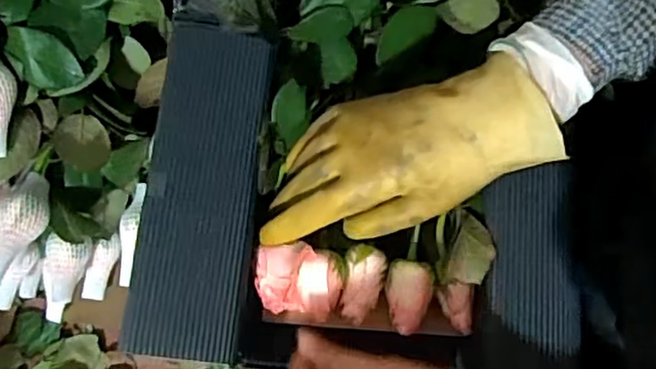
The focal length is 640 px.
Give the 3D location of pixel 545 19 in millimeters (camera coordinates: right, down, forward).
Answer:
(130, -99, 393)

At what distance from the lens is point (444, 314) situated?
430mm

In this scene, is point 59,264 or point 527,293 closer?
point 527,293

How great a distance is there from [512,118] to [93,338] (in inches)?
15.53

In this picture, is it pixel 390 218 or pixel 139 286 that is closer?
pixel 139 286

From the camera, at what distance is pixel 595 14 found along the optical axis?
14.83 inches

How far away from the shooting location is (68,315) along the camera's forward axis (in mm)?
527

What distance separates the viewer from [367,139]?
15.37 inches

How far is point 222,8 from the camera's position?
0.422m

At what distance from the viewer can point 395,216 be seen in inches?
16.36

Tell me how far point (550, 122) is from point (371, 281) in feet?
0.475

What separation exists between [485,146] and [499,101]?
0.027 m

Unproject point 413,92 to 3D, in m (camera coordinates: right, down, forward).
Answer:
(0.054, -0.057, 0.408)

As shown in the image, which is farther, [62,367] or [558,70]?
[62,367]

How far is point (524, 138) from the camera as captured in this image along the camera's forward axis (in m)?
0.381

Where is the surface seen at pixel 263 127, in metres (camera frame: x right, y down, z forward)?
(-0.041, -0.037, 0.416)

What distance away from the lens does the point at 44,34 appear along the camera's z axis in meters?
0.430

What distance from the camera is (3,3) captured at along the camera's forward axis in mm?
423

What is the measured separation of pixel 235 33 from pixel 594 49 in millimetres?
219

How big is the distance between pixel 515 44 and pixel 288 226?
17.6 cm

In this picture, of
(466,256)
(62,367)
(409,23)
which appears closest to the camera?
(466,256)

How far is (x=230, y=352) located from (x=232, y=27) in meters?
0.208

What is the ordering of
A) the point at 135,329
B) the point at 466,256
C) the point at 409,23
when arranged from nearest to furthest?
the point at 135,329 < the point at 466,256 < the point at 409,23
